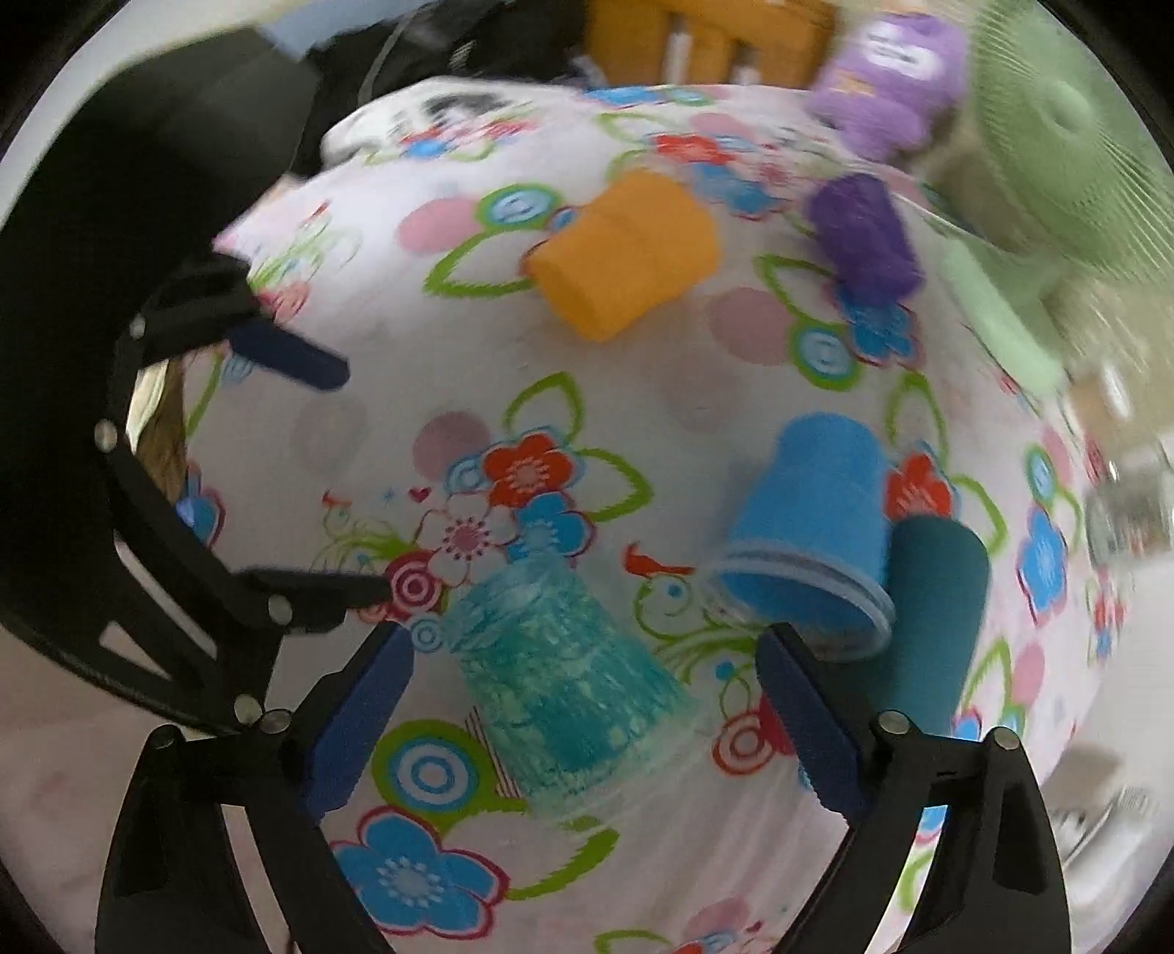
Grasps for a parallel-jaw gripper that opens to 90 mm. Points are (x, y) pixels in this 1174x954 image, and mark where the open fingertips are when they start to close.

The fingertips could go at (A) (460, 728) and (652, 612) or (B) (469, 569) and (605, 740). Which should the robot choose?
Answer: A

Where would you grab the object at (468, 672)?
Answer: [[459, 736], [651, 604]]

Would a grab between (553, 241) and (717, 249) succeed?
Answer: No

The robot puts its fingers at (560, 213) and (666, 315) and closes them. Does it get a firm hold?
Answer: Yes

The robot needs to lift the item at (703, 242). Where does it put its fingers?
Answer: [[557, 213], [691, 303]]

